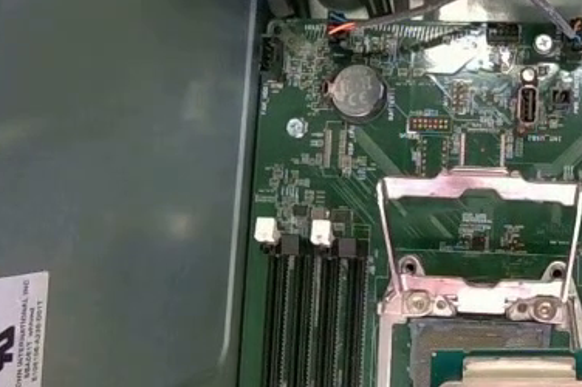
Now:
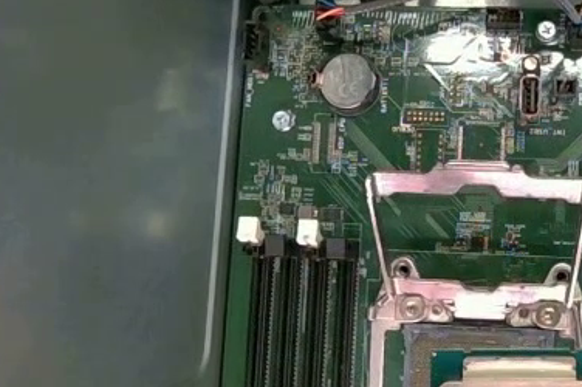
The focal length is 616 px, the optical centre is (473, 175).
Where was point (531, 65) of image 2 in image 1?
[529, 76]
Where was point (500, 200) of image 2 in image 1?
[500, 202]
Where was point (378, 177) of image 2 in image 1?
[388, 181]
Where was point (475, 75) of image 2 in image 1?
[477, 85]
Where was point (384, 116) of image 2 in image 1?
[391, 124]
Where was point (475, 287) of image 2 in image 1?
[477, 283]
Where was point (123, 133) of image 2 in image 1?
[154, 142]
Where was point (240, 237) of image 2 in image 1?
[258, 237]
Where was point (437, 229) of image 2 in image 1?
[441, 229]
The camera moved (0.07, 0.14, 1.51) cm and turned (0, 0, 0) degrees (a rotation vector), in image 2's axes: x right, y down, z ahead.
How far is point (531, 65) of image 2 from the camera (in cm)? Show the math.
Same point in image 1: (529, 76)
Lens distortion: small
Without the rotation = (529, 76) rotated by (0, 0, 0) degrees = (529, 76)
Shift in y = 76 − 65 = 11 px
Pixels from centre = 76 − 175 = -99 px
Depth = (focal length × move down − pixels from centre × move ahead) ÷ shift = (616 × 0.14 − (-99) × 1.51) ÷ 11 = (86.24 − (-149.49)) ÷ 11 = 235.73 ÷ 11 = 21.4 cm
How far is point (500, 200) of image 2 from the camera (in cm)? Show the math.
Same point in image 1: (500, 202)
Lens distortion: small
Without the rotation = (500, 202) rotated by (0, 0, 0) degrees = (500, 202)
Shift in y = 202 − 200 = 2 px, too small to triangulate
Estimated depth ≈ 21.7 cm
